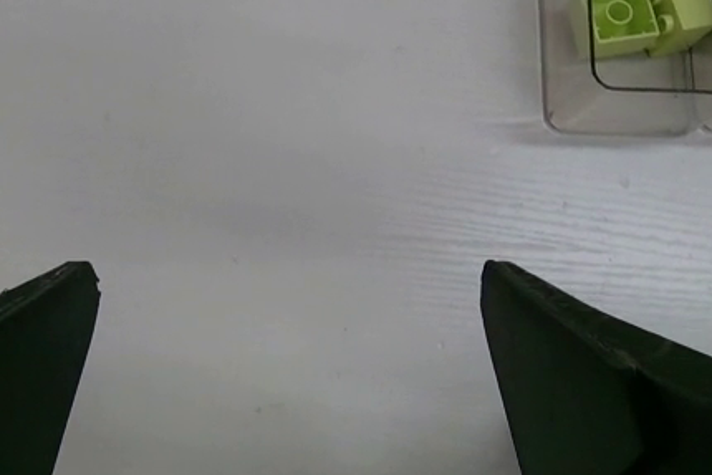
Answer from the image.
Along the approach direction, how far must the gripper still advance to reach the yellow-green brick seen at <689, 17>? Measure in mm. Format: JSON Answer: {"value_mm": 179}
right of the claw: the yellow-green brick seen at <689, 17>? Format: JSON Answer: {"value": true}
